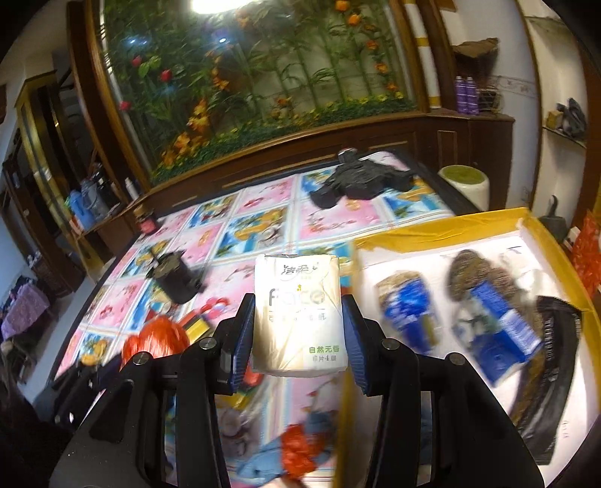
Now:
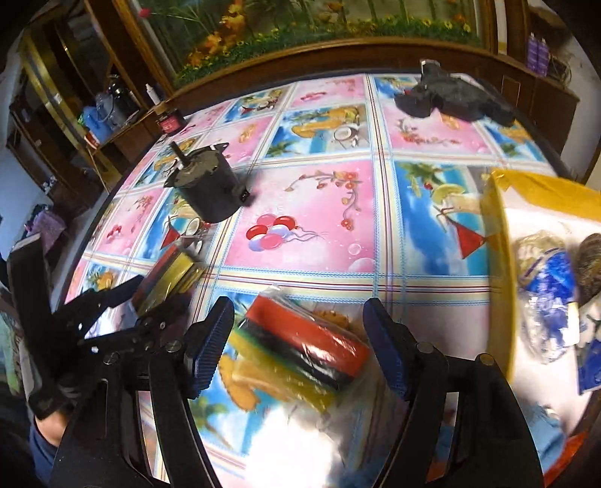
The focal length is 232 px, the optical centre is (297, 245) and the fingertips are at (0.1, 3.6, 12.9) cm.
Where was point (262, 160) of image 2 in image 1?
[212, 260]
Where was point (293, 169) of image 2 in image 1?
[231, 265]
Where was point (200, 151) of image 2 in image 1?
[167, 255]
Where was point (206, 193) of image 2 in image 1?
[173, 284]
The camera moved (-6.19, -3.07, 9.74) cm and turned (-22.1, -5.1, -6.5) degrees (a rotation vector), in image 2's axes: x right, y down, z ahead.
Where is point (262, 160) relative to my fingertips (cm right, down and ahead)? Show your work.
In image 1: (212, 260)
Lens distortion: too large to triangulate
Estimated depth ≈ 26.7 cm
Right of the camera ≈ -4.3 cm
Down from the camera ≈ -10.3 cm
Offset = (right, down, depth) - fingertips = (-4.3, -10.3, 26.7) - (0.1, 3.6, 12.9) = (-4.4, -13.9, 13.8) cm
If I closed now, would that point be between the fingertips? no
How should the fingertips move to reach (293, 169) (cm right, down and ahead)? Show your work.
In image 1: (231, 265)
Lens distortion: too large to triangulate
Estimated depth ≈ 24.1 cm
Right of the camera ≈ -0.5 cm
Down from the camera ≈ -8.3 cm
Offset = (right, down, depth) - fingertips = (-0.5, -8.3, 24.1) - (0.1, 3.6, 12.9) = (-0.6, -11.9, 11.2) cm
If I closed now, would that point be between the fingertips? no
